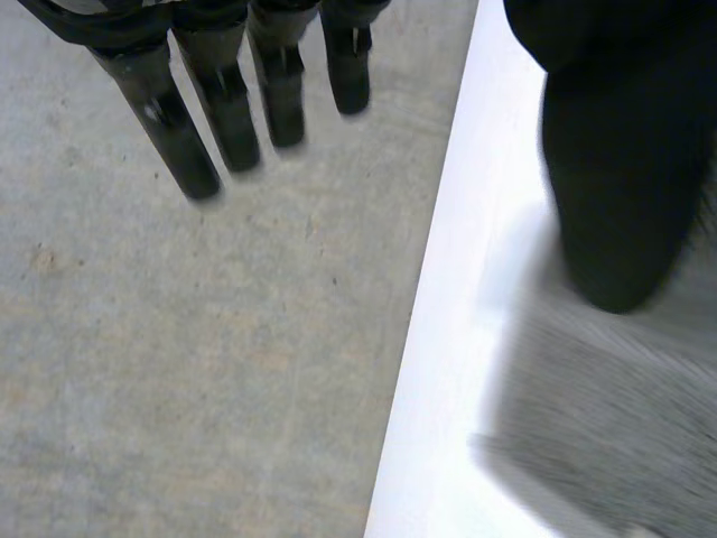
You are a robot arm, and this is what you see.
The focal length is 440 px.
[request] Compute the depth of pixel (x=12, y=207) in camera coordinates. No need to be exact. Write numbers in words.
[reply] four hundred fifty-seven millimetres
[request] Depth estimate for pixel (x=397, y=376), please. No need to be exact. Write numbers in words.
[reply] five hundred thirty-seven millimetres
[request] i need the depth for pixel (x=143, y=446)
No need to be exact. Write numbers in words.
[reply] four hundred ninety-one millimetres
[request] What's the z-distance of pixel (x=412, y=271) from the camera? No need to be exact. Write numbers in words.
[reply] five hundred thirty-four millimetres
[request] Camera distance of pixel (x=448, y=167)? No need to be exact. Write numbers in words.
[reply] five hundred fourteen millimetres
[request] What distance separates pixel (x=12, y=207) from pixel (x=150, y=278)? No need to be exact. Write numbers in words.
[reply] one hundred fifty-five millimetres
